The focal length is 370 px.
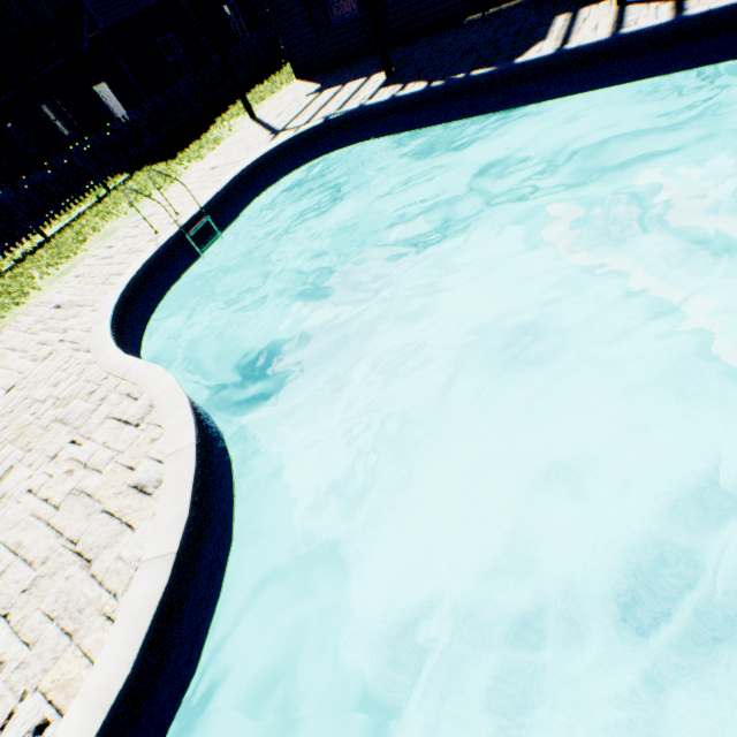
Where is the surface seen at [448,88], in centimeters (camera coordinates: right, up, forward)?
(158, 553, 726)

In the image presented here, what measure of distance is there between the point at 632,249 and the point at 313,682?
765cm

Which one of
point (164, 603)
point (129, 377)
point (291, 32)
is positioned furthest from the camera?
point (291, 32)

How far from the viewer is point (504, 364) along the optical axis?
19.1 ft

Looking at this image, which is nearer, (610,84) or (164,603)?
(164,603)

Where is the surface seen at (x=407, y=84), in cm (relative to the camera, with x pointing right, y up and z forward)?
(86, 635, 824)

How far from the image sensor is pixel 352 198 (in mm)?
9984

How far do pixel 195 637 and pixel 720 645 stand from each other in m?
4.51

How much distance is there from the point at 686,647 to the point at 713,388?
2955mm

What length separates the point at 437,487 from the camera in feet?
16.4

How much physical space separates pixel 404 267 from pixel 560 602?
6.61m

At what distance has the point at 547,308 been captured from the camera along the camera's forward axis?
20.5 feet

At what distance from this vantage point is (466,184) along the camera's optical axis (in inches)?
342

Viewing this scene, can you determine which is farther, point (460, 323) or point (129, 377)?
point (460, 323)

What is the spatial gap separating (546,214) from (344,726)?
29.3ft

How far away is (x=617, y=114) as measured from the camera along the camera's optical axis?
6613mm

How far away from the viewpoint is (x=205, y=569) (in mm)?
3068

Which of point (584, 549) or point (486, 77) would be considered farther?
point (486, 77)

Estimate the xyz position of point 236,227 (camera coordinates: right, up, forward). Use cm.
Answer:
(-306, 328, 856)

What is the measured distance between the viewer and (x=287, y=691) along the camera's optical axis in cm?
391

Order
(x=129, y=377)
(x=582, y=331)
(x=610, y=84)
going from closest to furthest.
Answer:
(x=129, y=377) → (x=582, y=331) → (x=610, y=84)

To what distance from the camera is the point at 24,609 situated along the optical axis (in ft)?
9.67

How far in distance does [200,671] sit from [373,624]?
2.02 metres
